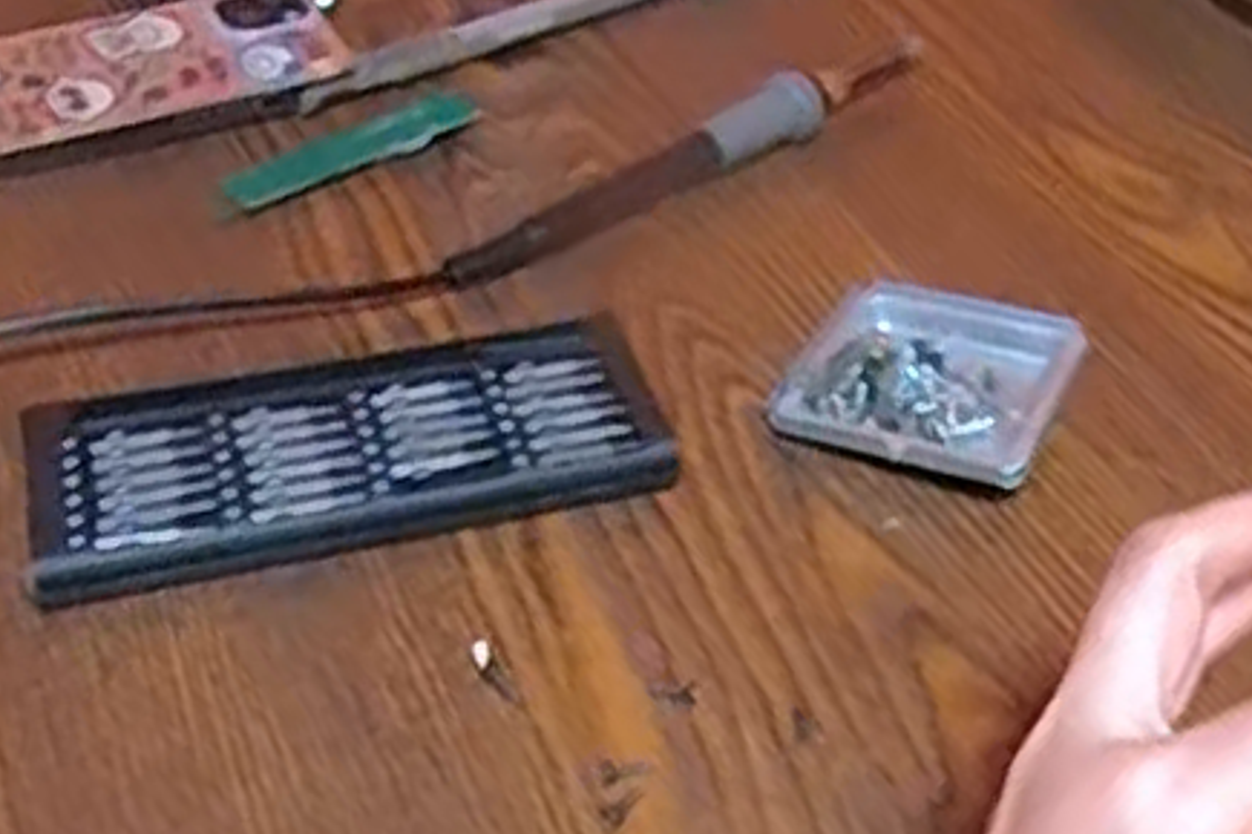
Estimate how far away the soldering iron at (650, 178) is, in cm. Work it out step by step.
Opposite edges: (442, 280), (917, 43)
True span across the line of sight ≈ 16.9 cm
Span in the image = √((917 − 442)² + (280 − 43)²) = 531 px
Focal length ≈ 1660 px
Distance = focal length × true span / span in the image = 1660 × 16.9 / 531 = 52.8 cm
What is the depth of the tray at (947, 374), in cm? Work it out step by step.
Opposite edges: (803, 347), (1058, 408)
True span across the line of sight ≈ 7.3 cm
Span in the image = √((1058 − 803)² + (408 − 347)²) = 262 px
Distance = focal length × true span / span in the image = 1660 × 7.3 / 262 = 46.3 cm
